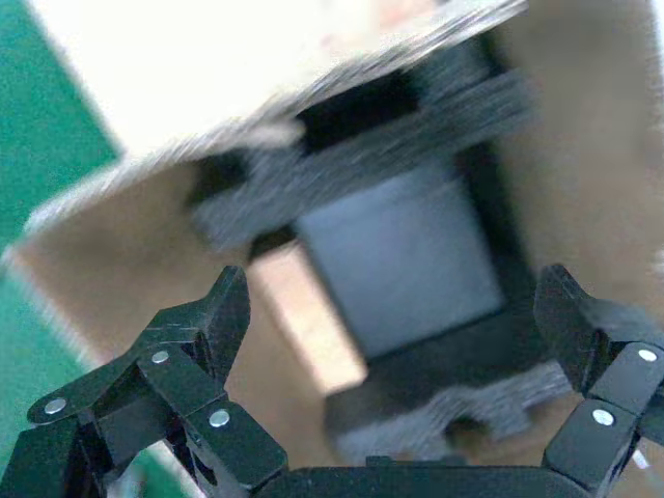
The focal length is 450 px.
true distance the spot at 509,283 to the spot at 522,287: 1.4cm
true distance the spot at 381,319 to the spot at 500,425: 16.2cm
true distance the spot at 398,338 to the spot at 449,387: 10.1cm
the spot at 509,283 camera depth: 48.6cm
distance camera to the spot at 500,425: 42.5cm
the spot at 449,387 observed depth: 42.6cm
the spot at 356,433 depth value: 44.5cm
